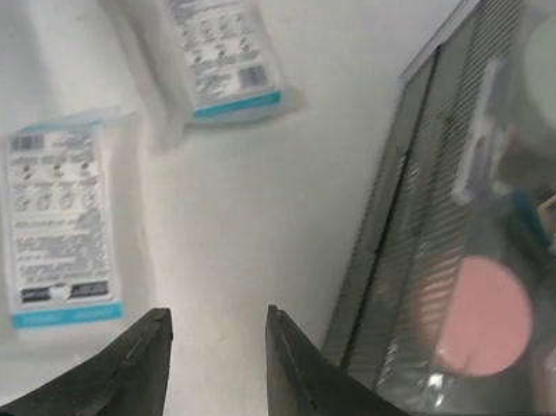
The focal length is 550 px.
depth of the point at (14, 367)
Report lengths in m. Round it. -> 0.32 m.
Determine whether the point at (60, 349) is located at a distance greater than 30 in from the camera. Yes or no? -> No.
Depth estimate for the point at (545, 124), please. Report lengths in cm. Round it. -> 27 cm.
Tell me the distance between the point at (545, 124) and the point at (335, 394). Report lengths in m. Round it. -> 0.22 m.
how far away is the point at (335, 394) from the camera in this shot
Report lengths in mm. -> 86 mm.
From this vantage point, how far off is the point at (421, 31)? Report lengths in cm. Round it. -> 45 cm.
